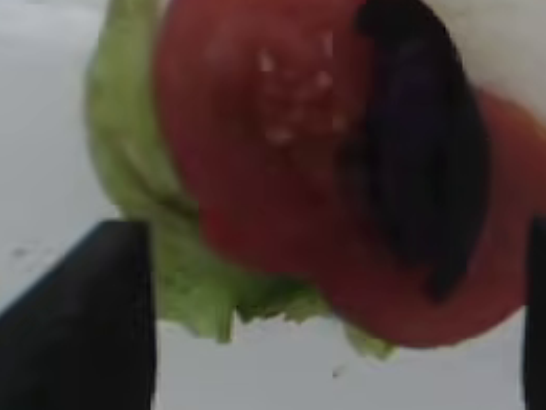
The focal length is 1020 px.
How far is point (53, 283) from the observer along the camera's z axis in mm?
103

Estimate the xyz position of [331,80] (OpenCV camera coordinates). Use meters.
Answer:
(0.010, -0.022, 0.178)

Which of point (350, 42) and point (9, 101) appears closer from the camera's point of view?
point (350, 42)

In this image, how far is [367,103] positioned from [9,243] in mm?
87

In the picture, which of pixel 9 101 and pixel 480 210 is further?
pixel 9 101

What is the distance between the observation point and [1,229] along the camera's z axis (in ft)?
0.717

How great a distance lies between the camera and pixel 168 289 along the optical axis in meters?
0.209

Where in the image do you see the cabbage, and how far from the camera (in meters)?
(417, 137), 0.169 meters

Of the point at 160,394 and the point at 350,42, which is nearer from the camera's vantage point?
the point at 350,42

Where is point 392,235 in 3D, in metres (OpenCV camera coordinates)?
(0.020, 0.005, 0.175)

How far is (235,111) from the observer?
176 millimetres

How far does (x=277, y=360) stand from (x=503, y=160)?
0.253ft

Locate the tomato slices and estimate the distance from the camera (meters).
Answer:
(260,95), 0.176 meters

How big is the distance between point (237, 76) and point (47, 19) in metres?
0.047

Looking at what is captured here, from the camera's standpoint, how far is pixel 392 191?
0.172 m

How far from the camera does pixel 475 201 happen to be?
176 millimetres

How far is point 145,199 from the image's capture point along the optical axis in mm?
192

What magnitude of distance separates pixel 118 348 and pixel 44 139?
0.111 meters

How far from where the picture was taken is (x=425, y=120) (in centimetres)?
16.8
